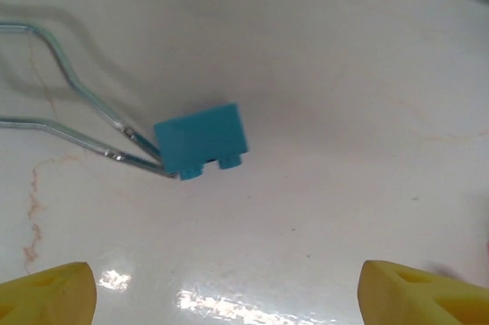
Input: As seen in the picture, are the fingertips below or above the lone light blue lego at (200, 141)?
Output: below
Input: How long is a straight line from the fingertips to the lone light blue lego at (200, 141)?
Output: 2.1 inches
